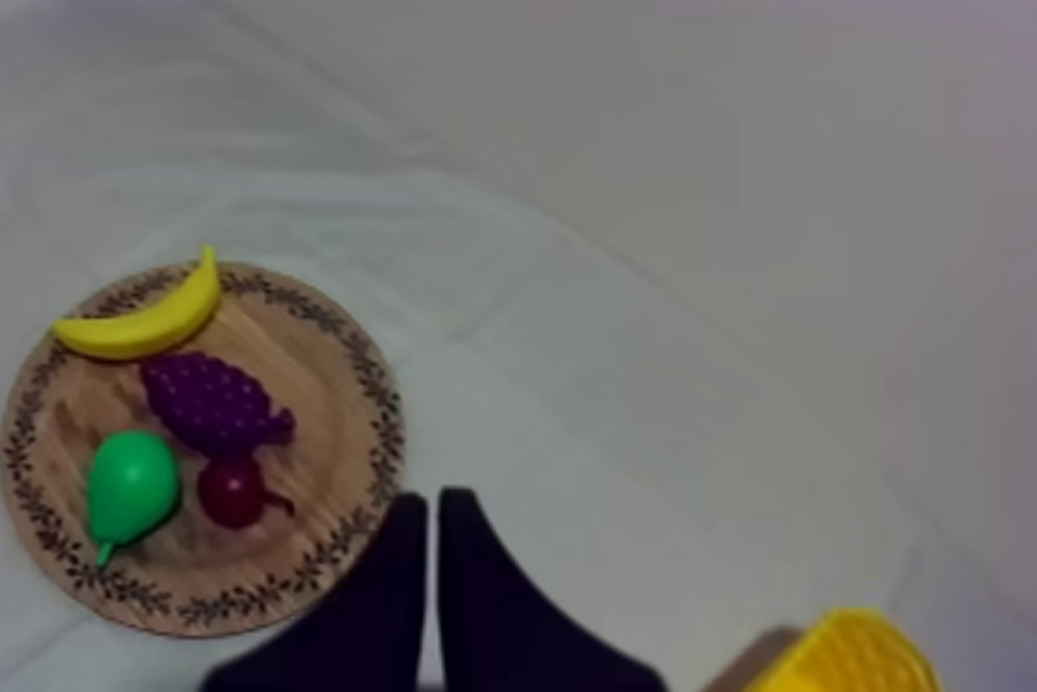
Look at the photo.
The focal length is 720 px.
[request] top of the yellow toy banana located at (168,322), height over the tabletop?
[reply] approx. 0.031 m
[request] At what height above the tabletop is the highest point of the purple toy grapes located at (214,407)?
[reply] approx. 0.046 m
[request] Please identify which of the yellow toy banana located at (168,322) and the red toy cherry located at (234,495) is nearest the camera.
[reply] the red toy cherry
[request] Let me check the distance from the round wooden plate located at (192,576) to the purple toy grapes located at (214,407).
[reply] approx. 0.114 m
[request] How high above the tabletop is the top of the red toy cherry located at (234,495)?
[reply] approx. 0.042 m
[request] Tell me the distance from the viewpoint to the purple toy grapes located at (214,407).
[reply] approx. 0.456 m
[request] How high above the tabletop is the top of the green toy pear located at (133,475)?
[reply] approx. 0.055 m
